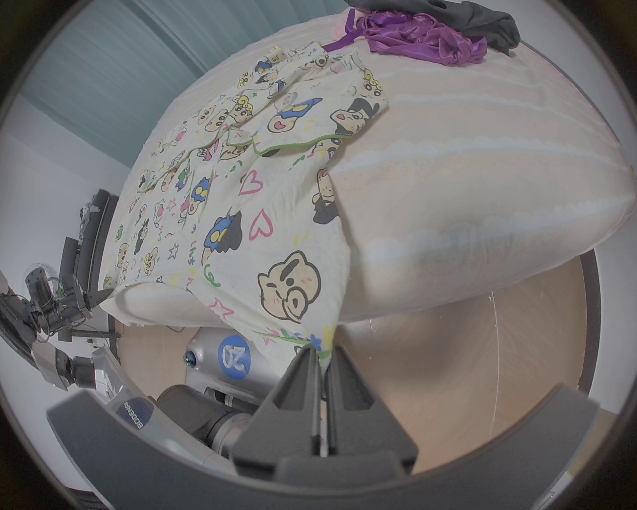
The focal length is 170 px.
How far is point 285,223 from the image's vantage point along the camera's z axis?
110 mm

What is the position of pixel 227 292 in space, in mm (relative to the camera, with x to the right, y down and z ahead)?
(-66, 27, 115)

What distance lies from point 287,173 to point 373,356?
51.9 cm

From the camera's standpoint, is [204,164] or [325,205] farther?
[204,164]

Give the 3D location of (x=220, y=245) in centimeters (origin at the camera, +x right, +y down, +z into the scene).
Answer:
(-7.9, -0.8, 12.9)

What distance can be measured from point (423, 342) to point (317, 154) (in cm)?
53.3

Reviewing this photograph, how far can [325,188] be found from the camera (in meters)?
0.110

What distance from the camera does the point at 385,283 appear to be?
0.368 feet

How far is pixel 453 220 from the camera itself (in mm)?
97

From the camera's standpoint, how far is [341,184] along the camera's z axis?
12.5cm

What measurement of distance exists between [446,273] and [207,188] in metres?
0.246

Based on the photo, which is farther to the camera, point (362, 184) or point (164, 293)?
point (164, 293)

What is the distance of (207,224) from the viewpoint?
0.145 meters

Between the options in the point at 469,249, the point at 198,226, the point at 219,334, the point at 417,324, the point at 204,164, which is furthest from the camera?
the point at 417,324

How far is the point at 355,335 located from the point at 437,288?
1.429 feet

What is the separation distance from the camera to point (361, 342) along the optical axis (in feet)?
1.544

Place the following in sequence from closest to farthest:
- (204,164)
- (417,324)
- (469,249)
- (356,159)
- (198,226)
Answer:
(469,249)
(356,159)
(198,226)
(204,164)
(417,324)

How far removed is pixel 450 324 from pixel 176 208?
0.674 meters

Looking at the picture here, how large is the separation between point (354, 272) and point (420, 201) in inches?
2.66

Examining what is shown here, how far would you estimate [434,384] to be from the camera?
0.364 metres

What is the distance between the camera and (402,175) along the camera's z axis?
0.113 metres

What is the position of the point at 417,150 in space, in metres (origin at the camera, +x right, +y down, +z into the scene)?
(0.080, -0.084, 0.113)

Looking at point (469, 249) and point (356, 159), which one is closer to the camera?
point (469, 249)
